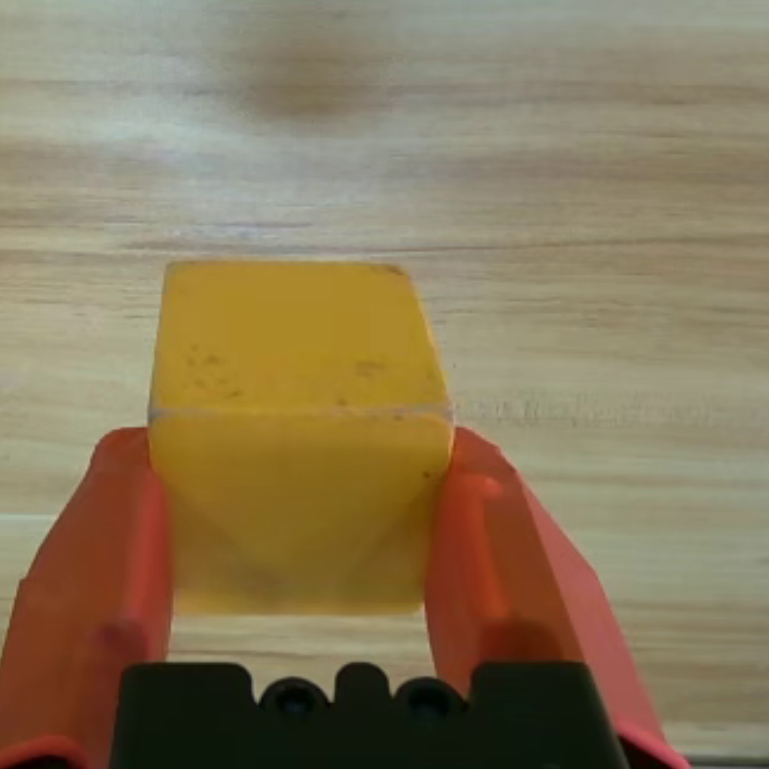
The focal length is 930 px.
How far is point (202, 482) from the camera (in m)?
0.130
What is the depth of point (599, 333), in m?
0.263
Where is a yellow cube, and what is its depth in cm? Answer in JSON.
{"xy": [300, 411], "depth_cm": 12.5}
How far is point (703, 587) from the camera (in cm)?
31.5
